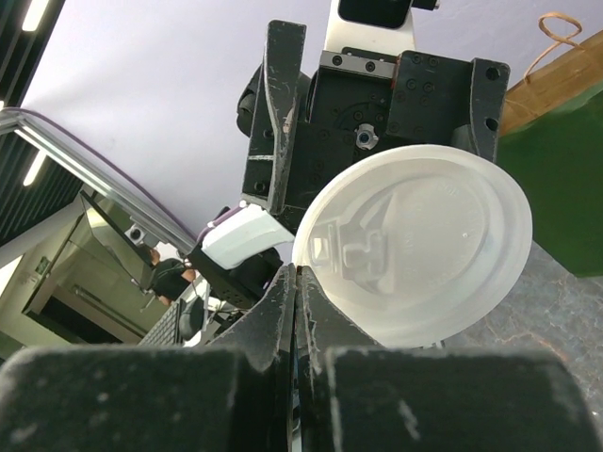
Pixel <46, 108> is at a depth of 84.7 cm.
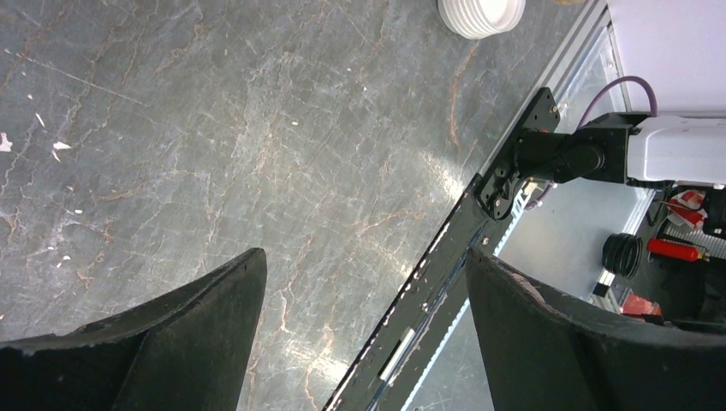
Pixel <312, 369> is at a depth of 38.1 cm.
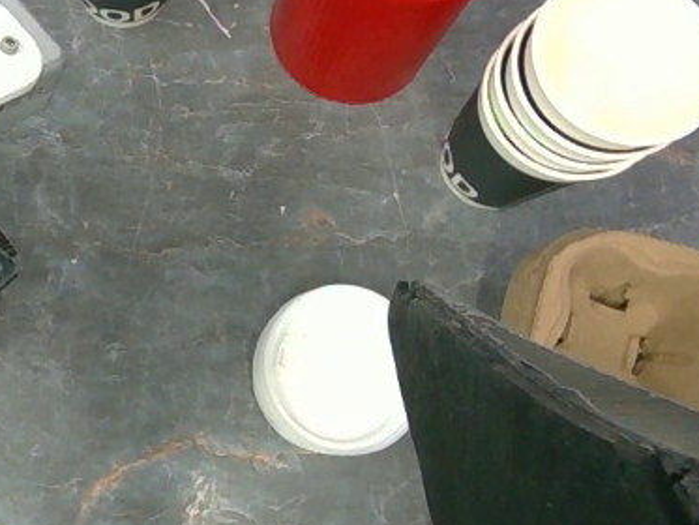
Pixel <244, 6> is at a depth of 53.4 cm.
